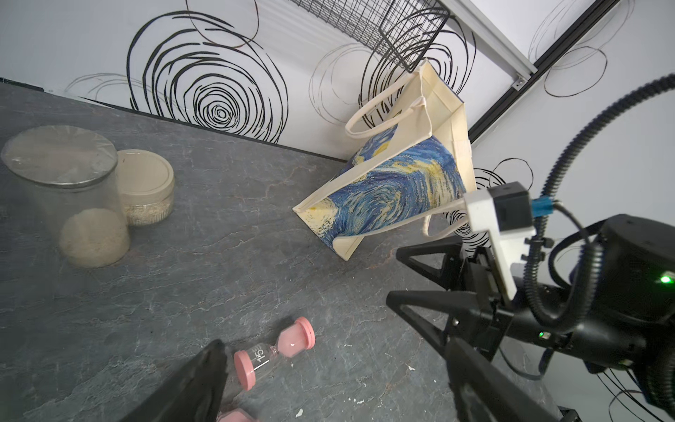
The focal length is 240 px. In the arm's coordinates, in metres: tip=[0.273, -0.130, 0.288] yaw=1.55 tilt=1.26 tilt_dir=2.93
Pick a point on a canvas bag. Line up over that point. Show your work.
Canvas bag: pixel (394, 182)
Spot straight below the gripper: (219, 410)
Gap right in the picture: about 0.176 m
Gap up in the picture: about 0.290 m
Picture right, in the arm's axes = (cos(yaw), sin(yaw)) = (cos(1.55), sin(1.55)) = (0.021, 1.000)
Picture up, in the arm's axes = (-sin(yaw), cos(yaw)) = (-1.000, 0.021)
Move = gap right * picture right + gap up * picture up = 0.176 * (0.021, 1.000) + 0.290 * (-1.000, 0.021) = (-0.286, 0.182) m
Goal = tip + move = (0.273, -0.130) + (-0.286, 0.182) = (-0.013, 0.052) m
Length of the move = sqrt((-0.286)^2 + 0.182^2) = 0.339 m
Already lined up (within 0.02 m)? 0.339 >= 0.02, so no
